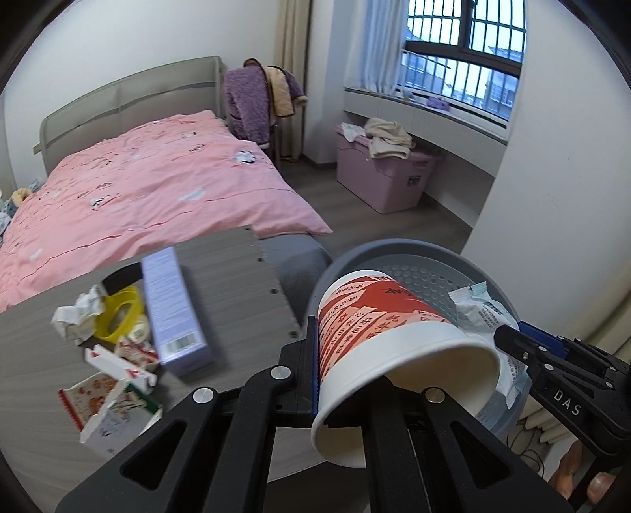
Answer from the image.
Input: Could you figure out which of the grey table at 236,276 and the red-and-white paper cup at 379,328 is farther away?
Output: the grey table
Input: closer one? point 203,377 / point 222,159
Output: point 203,377
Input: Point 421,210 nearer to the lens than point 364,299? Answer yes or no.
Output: no
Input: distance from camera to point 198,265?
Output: 281 millimeters
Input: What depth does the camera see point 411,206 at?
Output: 1639 millimeters
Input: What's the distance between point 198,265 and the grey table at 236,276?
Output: 57 millimeters
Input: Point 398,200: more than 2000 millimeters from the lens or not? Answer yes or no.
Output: no
